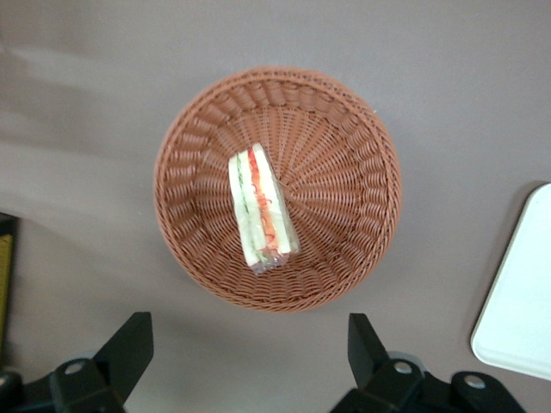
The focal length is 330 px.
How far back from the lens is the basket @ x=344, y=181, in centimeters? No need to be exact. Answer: 43 cm.
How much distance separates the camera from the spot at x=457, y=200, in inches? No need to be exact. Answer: 17 in.
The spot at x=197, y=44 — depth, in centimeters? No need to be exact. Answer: 42 cm.
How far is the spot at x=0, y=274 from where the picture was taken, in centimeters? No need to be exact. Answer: 47 cm.
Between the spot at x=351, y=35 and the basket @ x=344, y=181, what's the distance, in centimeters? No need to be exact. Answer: 18 cm.
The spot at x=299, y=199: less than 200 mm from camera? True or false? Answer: False.
